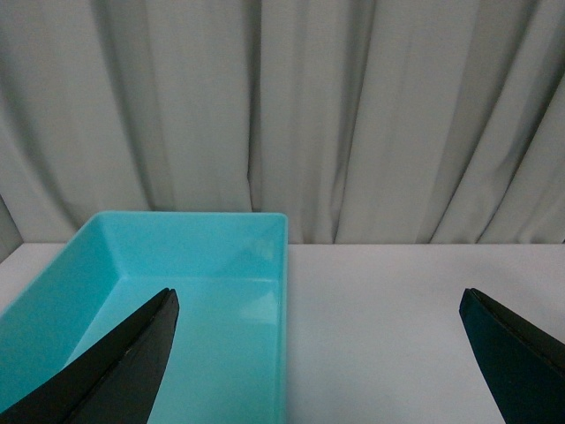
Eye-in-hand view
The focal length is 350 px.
The distance between the lens and the turquoise bin at (x=225, y=340) is 39 centimeters.
The camera sees the surface at (x=549, y=221) at a depth of 53 centimeters.
The surface at (x=310, y=208) has a depth from the camera of 52 centimeters.
